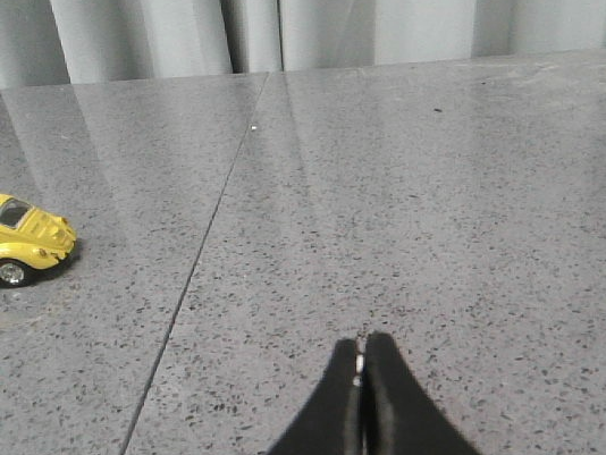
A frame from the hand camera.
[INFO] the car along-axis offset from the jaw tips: 16.4 cm.
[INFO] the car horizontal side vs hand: Left.
